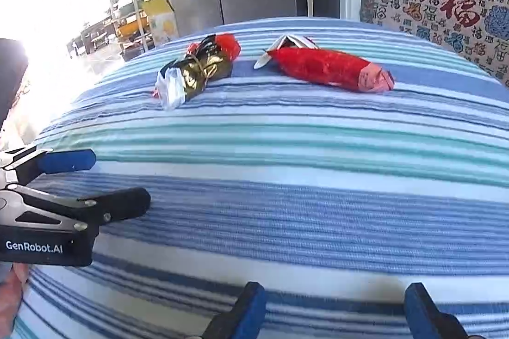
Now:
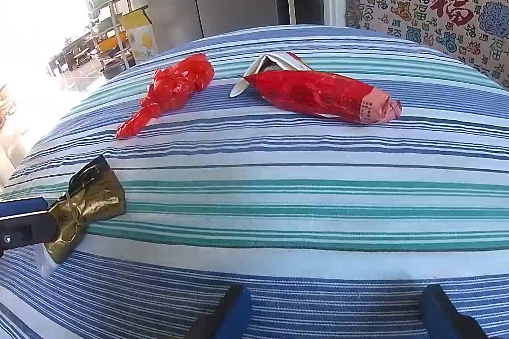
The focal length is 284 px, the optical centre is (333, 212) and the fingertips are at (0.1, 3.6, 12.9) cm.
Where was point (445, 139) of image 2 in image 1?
[428, 106]
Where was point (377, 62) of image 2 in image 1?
[381, 49]
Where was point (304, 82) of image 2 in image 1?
[315, 57]
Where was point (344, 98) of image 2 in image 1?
[346, 70]
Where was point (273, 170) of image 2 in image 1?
[287, 118]
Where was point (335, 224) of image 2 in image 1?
[333, 170]
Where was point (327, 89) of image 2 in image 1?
[334, 63]
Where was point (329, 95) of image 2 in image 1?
[335, 68]
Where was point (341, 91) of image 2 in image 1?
[344, 65]
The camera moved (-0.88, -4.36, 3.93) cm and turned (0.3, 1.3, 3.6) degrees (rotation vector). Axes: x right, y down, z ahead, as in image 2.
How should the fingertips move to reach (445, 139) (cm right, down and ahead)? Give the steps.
Same point in image 1: (428, 106)
Lens distortion: too large to triangulate
Depth by eye ~ 19.2 cm
Right of the camera ~ 8.2 cm
Down from the camera ~ -5.3 cm
Offset = (right, down, depth) - fingertips = (8.2, -5.3, 19.2) - (0.1, 3.6, 12.9) = (8.1, -8.9, 6.3) cm
If I closed now, would that point be between the fingertips? no
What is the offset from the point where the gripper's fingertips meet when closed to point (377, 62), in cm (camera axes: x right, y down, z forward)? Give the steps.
Same point in image 1: (381, 49)
Lens distortion: large, but it mostly cancels out here
With the camera's turn undone = (381, 49) rotated by (-0.3, -1.3, -3.6) degrees = (364, 49)
Parallax in x = 364 - 377 = -13 px
Pixels from centre = 364 - 333 = 31 px
Depth = (focal length * move right - pixels from centre * move ahead) / parallax = (284 * (-0.88) - 31 * 3.93) / (-13) = (-249.92 - 121.83) / (-13) = -371.75 / (-13) = 28.6 cm
Right of the camera ~ 5.0 cm
Down from the camera ~ -16.9 cm
Offset = (right, down, depth) - fingertips = (5.0, -16.9, 28.6) - (0.1, 3.6, 12.9) = (4.9, -20.5, 15.7) cm
If I closed now, would that point be between the fingertips? no
